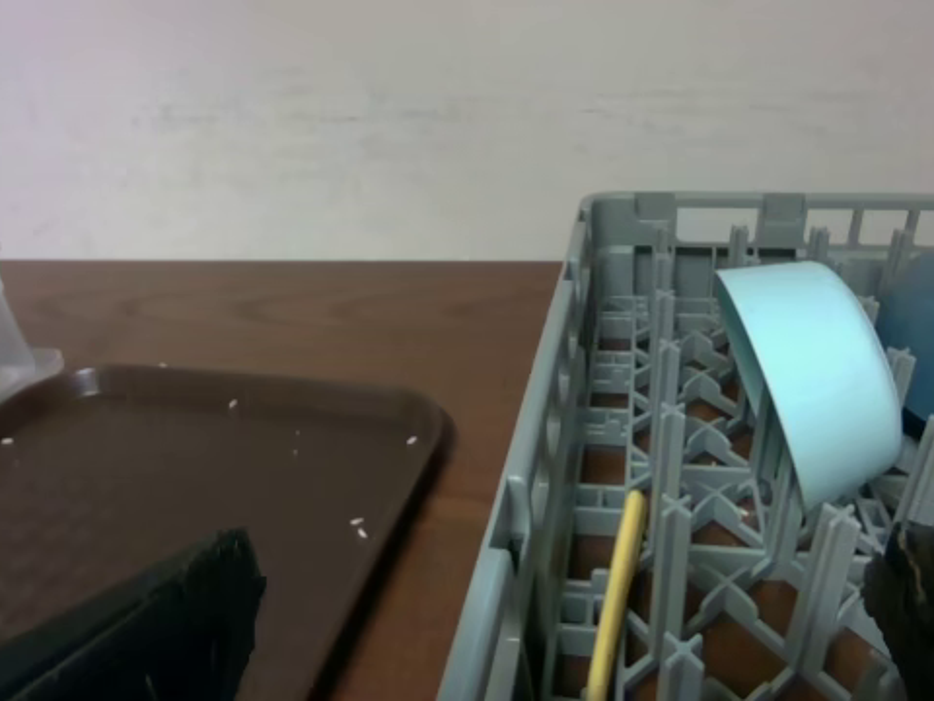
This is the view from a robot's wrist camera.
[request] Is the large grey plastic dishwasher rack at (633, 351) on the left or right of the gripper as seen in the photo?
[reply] It's right for the large grey plastic dishwasher rack.
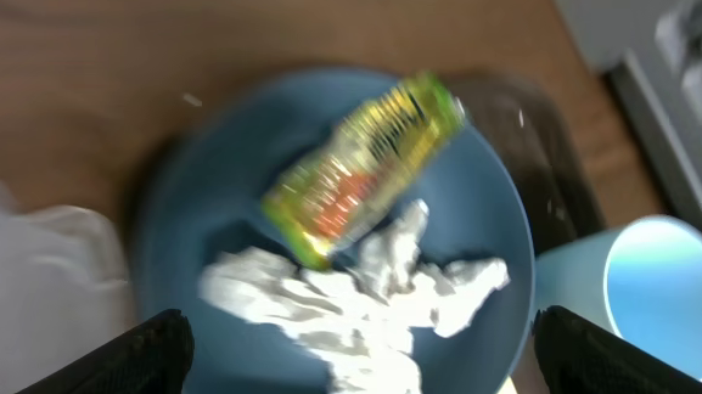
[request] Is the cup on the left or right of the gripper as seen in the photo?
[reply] It's right for the cup.
